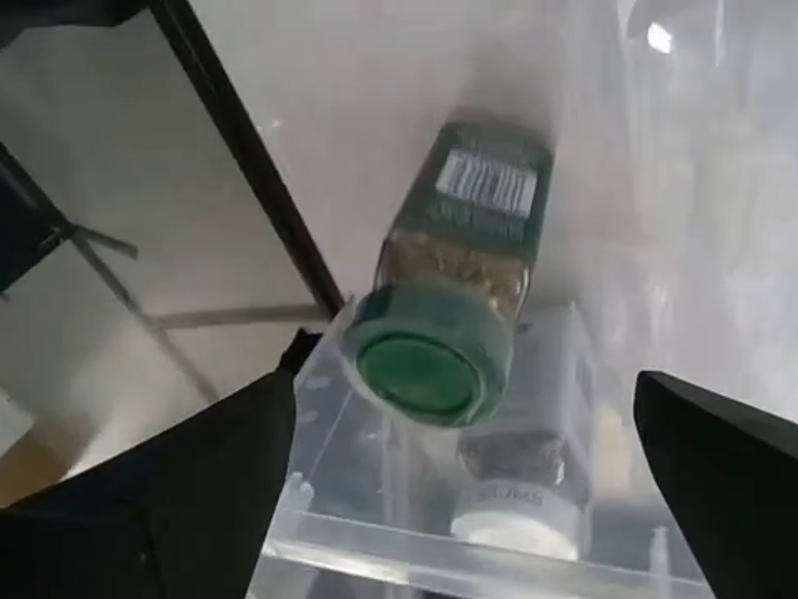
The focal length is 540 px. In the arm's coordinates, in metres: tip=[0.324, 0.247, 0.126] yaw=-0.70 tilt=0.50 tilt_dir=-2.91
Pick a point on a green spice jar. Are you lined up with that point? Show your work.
Green spice jar: pixel (429, 333)
Going straight down, the gripper lands at: (541, 171)
Error right in the picture ≈ -0.016 m
Error up in the picture ≈ -0.011 m
Picture right, in the arm's axes = (cos(yaw), sin(yaw)) = (cos(-0.70), sin(-0.70)) = (0.765, -0.644)
Picture up, in the arm's axes = (-sin(yaw), cos(yaw)) = (0.644, 0.765)
Move = error right × picture right + error up × picture up = -0.016 × (0.765, -0.644) + (-0.011) × (0.644, 0.765) = (-0.019, 0.002) m
Target = tip + move = (0.324, 0.247) + (-0.019, 0.002) = (0.305, 0.249) m
Length of the move = √((-0.019)² + 0.002²) = 0.019 m
Lined up (within 0.02 m)? 0.019 < 0.02, so yes
